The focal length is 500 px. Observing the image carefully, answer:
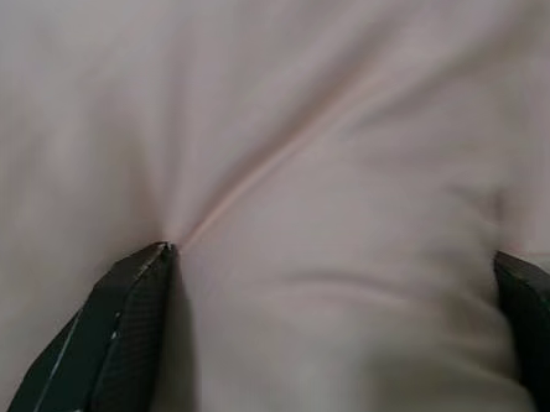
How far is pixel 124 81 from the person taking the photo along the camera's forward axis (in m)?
0.11

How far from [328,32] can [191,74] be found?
0.099 ft

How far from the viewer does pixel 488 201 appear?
0.10m

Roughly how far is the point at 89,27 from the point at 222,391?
82 millimetres

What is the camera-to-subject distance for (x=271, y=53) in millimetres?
104

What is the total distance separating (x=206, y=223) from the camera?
0.336 feet

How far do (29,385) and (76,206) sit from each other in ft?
0.13

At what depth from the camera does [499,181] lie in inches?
3.89

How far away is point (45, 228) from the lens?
9.9 cm

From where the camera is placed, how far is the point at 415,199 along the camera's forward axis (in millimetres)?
91

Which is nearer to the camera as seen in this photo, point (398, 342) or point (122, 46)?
point (398, 342)

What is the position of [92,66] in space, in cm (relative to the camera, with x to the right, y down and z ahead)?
(-4.0, -3.0, 11.0)

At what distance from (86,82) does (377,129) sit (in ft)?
0.20

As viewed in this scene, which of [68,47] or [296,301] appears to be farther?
[68,47]

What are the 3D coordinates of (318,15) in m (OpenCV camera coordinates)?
(0.009, -0.040, 0.105)

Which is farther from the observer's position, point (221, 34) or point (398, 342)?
point (221, 34)

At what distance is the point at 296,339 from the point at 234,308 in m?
0.01

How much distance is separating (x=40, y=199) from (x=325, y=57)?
0.06m

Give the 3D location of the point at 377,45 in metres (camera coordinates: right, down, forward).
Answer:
(0.021, -0.033, 0.102)

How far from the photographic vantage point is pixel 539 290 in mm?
82

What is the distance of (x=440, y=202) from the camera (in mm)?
92
